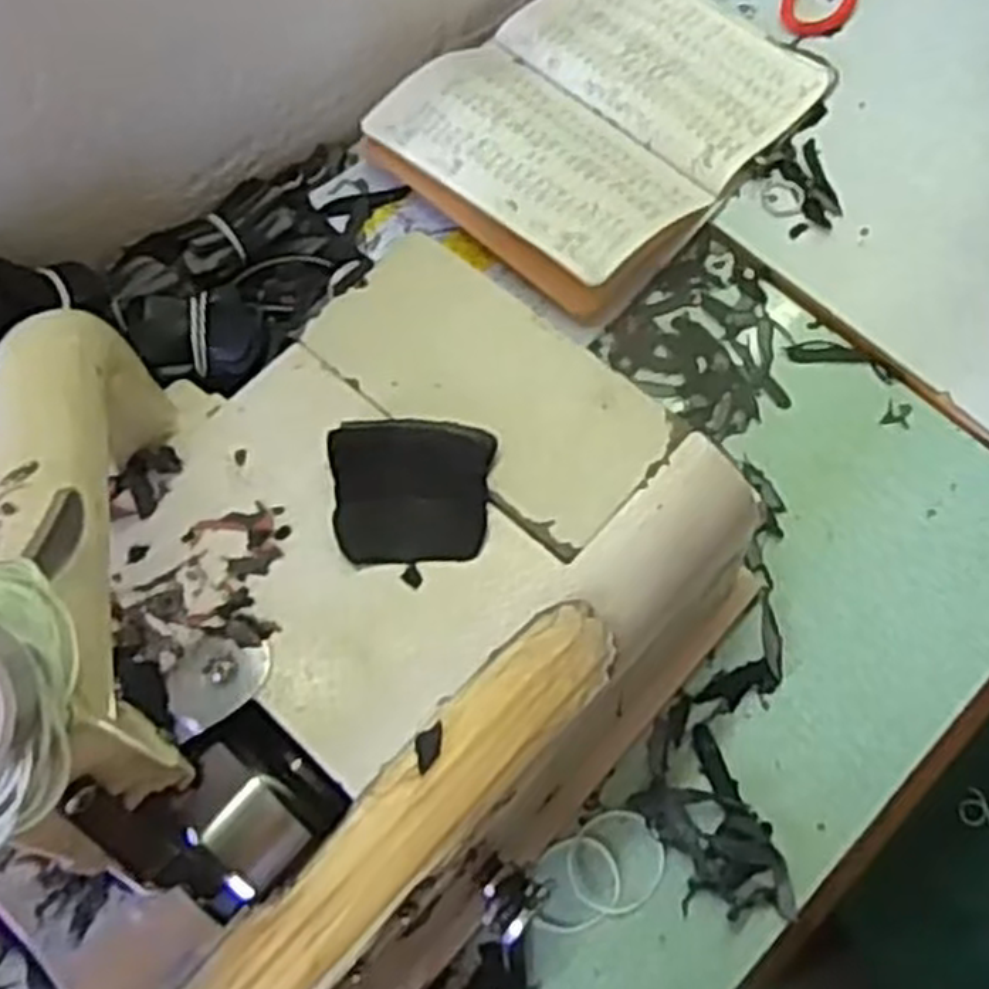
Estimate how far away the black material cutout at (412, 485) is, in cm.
49.0
